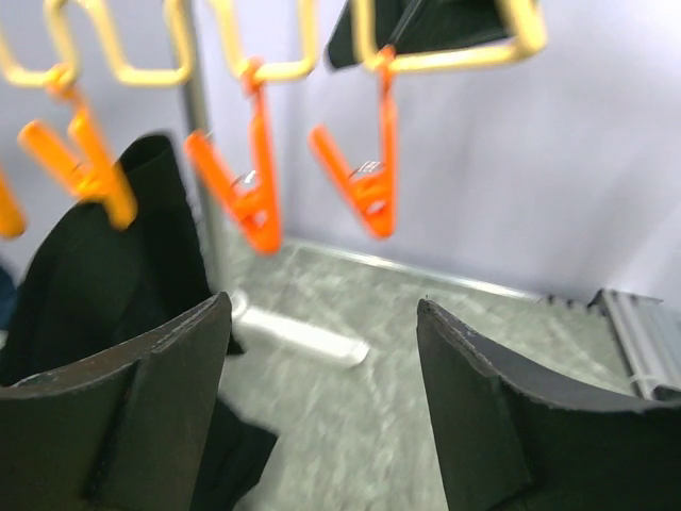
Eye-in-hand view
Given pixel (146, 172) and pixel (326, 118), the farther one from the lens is pixel (326, 118).
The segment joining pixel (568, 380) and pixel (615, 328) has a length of 63.7 centimeters.
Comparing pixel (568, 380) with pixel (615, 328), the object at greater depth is pixel (615, 328).
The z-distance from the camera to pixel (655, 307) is 64.3 centimeters.
